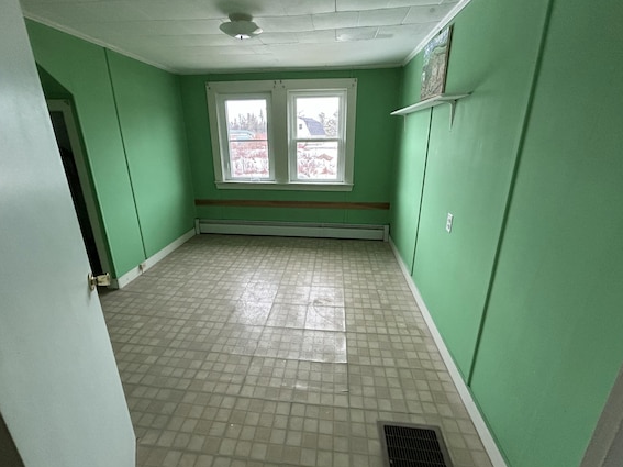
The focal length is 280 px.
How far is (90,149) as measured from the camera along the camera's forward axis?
242 cm

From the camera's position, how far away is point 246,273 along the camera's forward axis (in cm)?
322

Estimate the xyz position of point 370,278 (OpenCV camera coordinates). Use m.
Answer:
(0.64, 0.49, 3.15)

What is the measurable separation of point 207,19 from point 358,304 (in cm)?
262

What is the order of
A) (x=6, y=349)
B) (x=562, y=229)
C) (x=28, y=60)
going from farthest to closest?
(x=562, y=229) → (x=28, y=60) → (x=6, y=349)

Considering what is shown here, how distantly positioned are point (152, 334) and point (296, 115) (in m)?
3.17

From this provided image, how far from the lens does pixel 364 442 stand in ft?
4.91

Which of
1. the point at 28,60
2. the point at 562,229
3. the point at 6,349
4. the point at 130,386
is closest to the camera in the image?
the point at 6,349

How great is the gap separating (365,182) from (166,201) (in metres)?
2.73

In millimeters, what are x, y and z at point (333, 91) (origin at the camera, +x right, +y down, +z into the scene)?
(284, -1906, 3766)

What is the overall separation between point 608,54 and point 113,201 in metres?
3.42

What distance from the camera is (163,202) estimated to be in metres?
3.54

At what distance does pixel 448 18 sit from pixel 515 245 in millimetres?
1787

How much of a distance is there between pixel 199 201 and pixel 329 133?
88.0 inches

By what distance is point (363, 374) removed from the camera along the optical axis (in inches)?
75.2

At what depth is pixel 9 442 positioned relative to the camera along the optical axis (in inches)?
22.7

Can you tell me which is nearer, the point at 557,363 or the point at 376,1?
the point at 557,363

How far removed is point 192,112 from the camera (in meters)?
3.93

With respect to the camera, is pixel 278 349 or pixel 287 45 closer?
pixel 278 349

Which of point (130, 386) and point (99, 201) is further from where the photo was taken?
point (99, 201)

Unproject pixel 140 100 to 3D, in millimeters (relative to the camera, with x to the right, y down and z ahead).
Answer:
(-1924, -1488, 3027)

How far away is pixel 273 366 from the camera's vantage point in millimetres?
1946

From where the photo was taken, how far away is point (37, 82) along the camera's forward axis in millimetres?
734
